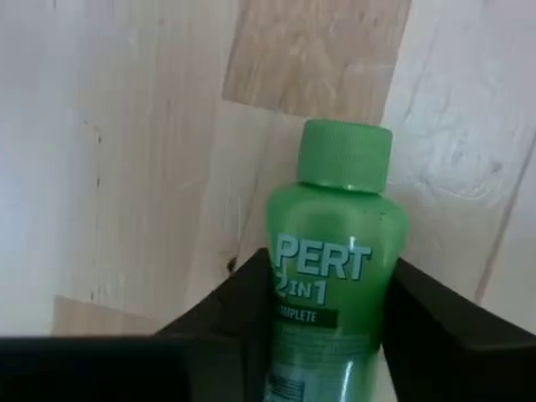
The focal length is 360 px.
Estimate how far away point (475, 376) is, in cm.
5.4
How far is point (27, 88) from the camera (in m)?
0.083
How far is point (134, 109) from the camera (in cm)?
8.2
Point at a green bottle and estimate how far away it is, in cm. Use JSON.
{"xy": [325, 280], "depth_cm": 7.6}
